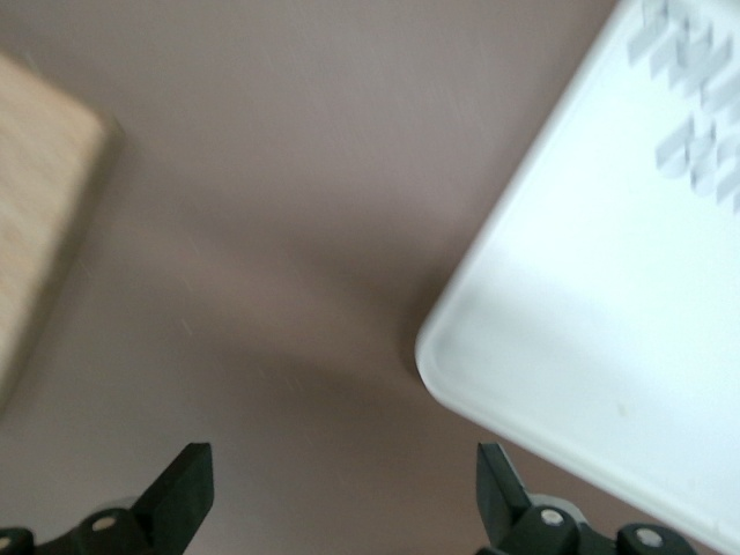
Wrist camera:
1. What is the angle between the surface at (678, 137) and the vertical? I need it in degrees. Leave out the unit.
89
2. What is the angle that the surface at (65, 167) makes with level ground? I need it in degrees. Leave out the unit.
0
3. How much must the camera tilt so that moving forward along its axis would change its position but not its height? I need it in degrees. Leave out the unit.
76
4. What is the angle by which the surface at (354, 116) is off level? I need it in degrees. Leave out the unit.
0
